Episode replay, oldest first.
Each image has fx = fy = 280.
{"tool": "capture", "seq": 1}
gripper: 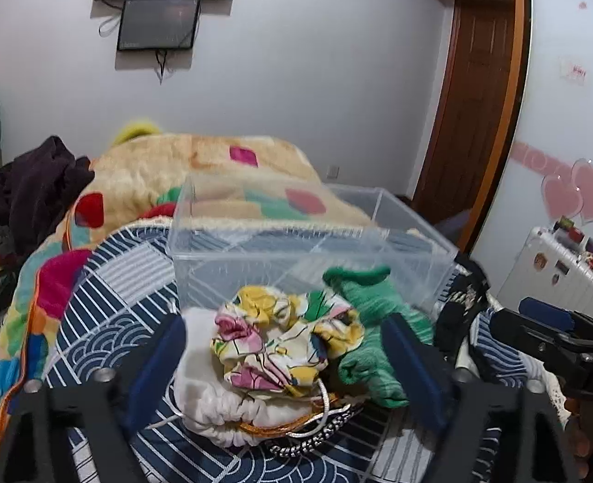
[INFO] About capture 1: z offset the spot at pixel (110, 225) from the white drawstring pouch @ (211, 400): 0.400 metres
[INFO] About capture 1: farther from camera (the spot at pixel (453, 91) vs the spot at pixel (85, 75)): the spot at pixel (453, 91)
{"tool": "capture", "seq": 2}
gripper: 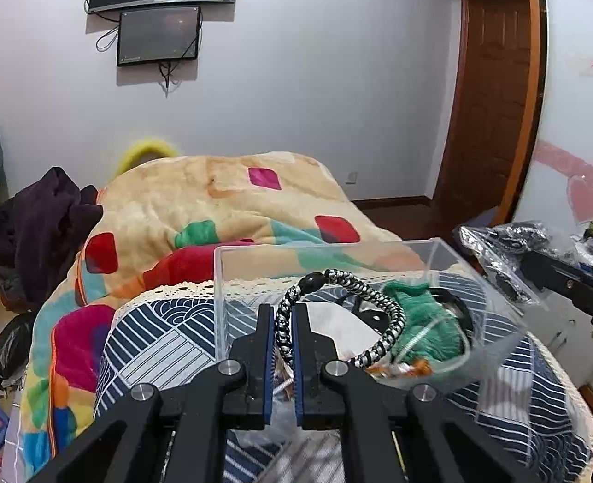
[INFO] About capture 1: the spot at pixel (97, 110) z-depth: 1.075 metres
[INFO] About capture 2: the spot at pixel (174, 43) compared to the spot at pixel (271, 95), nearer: the spot at pixel (174, 43)
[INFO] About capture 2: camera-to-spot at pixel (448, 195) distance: 2.053 metres
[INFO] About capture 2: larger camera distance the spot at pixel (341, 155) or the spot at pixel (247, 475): the spot at pixel (341, 155)
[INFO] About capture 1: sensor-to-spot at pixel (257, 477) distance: 0.118 metres
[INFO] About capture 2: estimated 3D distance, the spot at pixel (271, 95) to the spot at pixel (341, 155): 0.613 metres
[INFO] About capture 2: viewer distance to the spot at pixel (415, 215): 2.120 metres
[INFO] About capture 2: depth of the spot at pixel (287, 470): 0.147 metres
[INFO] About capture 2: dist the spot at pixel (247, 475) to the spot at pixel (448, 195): 2.354 metres
